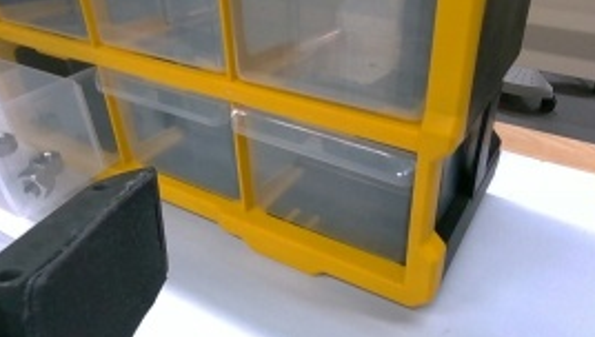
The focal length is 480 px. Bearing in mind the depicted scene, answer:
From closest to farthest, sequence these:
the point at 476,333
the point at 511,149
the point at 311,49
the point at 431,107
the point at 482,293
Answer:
the point at 431,107 < the point at 311,49 < the point at 476,333 < the point at 482,293 < the point at 511,149

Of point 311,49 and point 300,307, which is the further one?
point 300,307

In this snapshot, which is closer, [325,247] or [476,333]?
[476,333]

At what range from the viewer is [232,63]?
276 mm

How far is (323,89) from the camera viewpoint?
0.821 feet

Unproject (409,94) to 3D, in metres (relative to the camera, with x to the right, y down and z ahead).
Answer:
(0.053, -0.035, 0.222)

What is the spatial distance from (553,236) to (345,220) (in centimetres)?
15.8

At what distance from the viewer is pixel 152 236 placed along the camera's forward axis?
0.301ft

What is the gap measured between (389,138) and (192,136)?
0.518 ft

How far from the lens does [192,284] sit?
0.312m

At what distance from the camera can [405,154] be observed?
0.774 feet

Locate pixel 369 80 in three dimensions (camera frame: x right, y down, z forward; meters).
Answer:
(0.035, -0.043, 0.232)

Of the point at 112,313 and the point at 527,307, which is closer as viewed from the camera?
the point at 112,313

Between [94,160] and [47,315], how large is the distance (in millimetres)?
333

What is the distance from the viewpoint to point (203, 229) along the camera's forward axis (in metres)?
0.357

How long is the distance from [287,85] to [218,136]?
0.079m

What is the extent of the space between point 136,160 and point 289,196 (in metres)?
0.146

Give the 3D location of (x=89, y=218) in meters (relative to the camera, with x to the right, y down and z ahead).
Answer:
(-0.031, 0.008, 0.076)

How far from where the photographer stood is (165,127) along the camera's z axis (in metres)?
0.350

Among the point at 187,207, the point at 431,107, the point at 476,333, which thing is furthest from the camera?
the point at 187,207

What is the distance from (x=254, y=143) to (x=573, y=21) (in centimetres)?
125.1

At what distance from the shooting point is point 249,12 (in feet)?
0.836

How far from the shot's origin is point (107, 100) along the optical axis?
36.3 centimetres
